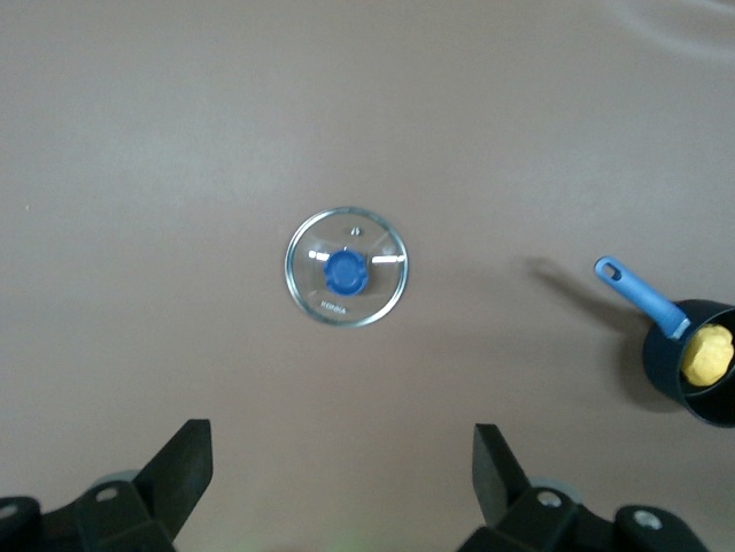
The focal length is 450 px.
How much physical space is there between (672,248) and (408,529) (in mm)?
590

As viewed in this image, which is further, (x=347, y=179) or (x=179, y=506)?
(x=347, y=179)

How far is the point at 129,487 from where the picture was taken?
0.11 metres

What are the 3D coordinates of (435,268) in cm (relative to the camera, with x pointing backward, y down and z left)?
(-64.6, -1.8, -9.4)

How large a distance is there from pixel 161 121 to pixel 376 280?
0.37m

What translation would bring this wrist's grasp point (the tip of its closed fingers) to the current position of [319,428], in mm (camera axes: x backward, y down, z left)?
(-510, 161, 67)

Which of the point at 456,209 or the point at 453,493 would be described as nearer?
the point at 456,209

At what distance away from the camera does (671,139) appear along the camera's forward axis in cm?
63.3

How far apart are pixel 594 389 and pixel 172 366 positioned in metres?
0.64

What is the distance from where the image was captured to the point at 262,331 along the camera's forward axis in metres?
0.65

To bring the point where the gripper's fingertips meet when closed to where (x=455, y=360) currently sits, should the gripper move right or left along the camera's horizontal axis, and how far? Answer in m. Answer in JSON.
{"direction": "right", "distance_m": 0.136}

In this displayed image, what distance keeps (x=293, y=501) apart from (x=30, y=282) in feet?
1.65

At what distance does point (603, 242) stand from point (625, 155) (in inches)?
4.94

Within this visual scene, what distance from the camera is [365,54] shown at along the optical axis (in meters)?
0.60

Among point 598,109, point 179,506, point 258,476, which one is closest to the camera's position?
point 179,506

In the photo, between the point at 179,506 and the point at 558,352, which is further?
the point at 558,352

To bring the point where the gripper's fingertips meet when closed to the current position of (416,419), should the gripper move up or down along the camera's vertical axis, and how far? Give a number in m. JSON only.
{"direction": "down", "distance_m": 0.148}

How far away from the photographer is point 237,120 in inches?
23.93

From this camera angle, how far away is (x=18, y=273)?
626mm

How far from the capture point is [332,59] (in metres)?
0.60

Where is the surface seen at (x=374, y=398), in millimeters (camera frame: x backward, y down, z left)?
(-670, 177, -6)

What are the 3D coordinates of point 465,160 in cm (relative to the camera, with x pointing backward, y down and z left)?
(-62.6, -17.0, -13.3)

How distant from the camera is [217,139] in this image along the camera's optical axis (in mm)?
610

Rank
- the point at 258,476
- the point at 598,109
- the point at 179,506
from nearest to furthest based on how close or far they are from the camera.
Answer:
the point at 179,506 → the point at 598,109 → the point at 258,476

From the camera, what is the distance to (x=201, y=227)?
62.6cm

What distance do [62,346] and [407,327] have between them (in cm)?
50.4

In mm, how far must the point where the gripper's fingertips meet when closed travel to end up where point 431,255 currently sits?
499
